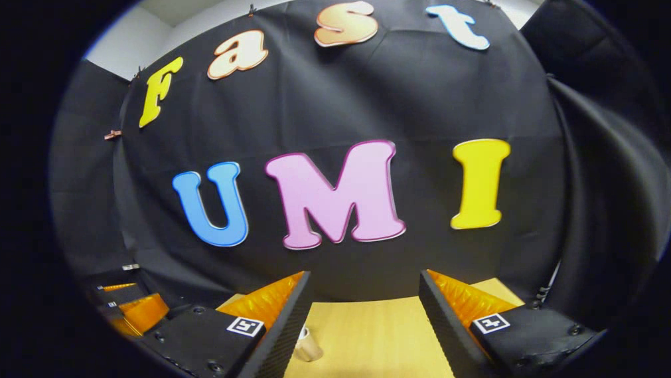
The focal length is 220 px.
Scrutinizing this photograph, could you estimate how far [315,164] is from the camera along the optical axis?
569 mm

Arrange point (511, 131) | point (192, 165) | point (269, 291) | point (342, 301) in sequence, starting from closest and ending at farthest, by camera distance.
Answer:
point (269, 291) → point (511, 131) → point (192, 165) → point (342, 301)

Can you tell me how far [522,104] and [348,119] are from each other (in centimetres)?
56.8

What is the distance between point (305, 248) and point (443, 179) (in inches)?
18.21

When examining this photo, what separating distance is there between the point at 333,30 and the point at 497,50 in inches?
22.37

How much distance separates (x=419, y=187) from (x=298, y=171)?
333 mm

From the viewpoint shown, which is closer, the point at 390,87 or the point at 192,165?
the point at 390,87

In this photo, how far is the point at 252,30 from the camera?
1.797ft

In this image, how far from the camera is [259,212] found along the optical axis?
2.017 feet

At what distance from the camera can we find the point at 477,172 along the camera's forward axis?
0.493 m

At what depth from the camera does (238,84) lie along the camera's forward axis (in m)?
0.570

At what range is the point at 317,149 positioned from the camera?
56.3cm

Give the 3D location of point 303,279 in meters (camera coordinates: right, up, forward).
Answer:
(-0.022, -0.067, 0.128)

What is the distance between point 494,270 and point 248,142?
3.190 ft

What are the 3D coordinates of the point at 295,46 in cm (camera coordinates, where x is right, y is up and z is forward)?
(-14.9, 51.0, 53.4)

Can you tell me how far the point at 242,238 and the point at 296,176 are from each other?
30.6cm

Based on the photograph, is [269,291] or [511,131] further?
[511,131]

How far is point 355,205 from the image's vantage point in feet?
1.886

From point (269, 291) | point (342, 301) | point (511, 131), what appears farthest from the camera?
point (342, 301)

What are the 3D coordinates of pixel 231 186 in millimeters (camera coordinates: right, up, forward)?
(-322, 5, 601)

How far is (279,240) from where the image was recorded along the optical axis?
63.2 cm

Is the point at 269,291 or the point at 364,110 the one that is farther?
the point at 364,110

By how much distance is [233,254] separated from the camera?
675 mm
